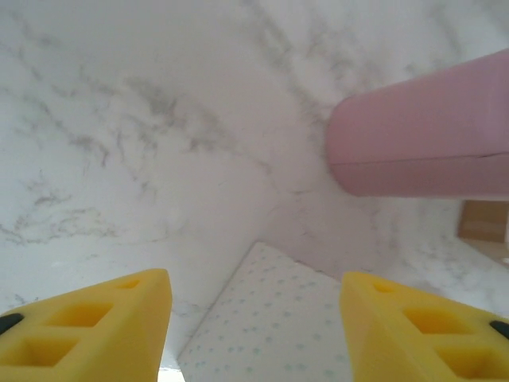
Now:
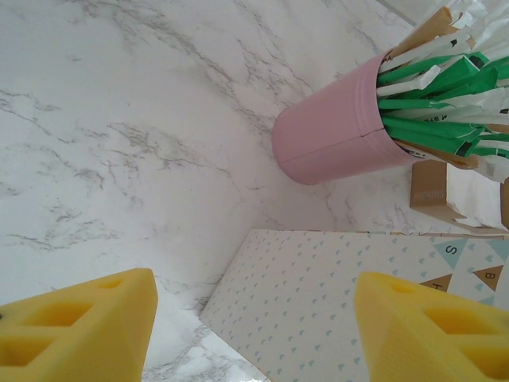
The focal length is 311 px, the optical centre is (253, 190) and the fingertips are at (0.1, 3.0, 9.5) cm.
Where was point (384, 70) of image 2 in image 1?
out of view
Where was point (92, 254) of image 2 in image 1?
[79, 254]
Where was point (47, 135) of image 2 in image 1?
[36, 79]
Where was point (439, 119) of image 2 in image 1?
out of view
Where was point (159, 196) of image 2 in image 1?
[179, 188]
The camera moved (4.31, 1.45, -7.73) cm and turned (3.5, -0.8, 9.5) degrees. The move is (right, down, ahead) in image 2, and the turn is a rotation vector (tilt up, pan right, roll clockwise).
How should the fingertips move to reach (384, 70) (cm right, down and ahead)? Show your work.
Match in image 1: out of view, so can't triangulate
Estimated depth ≈ 24.6 cm
Right of the camera ≈ 10.5 cm
Down from the camera ≈ -9.6 cm
Offset = (right, down, depth) - fingertips = (10.5, -9.6, 24.6) - (0.1, 3.0, 9.5) = (10.4, -12.6, 15.1) cm
Between the fingers? no
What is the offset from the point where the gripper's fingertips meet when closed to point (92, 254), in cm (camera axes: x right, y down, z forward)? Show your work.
Match in image 1: (79, 254)
Lens distortion: small
Without the rotation = (79, 254) rotated by (-3.5, 0.8, -9.5) degrees = (96, 301)
Parallax in y = 301 - 254 = 47 px
Pixels from centre = 301 - 190 = 111 px
Depth = (focal length · move down - pixels from centre · move ahead) / parallax = (311 · 1.45 - 111 · (-7.73)) / 47 = (450.95 - (-858.03)) / 47 = 1308.98 / 47 = 27.9 cm
Right of the camera = (x - centre x) · depth / focal length = (92 - 253) · 27.9 / 311 = -14.4 cm
Down from the camera = (y - centre y) · depth / focal length = (254 - 190) · 27.9 / 311 = 5.7 cm
Offset = (right, down, depth) - fingertips = (-14.4, 5.7, 27.9) - (0.1, 3.0, 9.5) = (-14.5, 2.7, 18.4) cm
Between the fingers? no
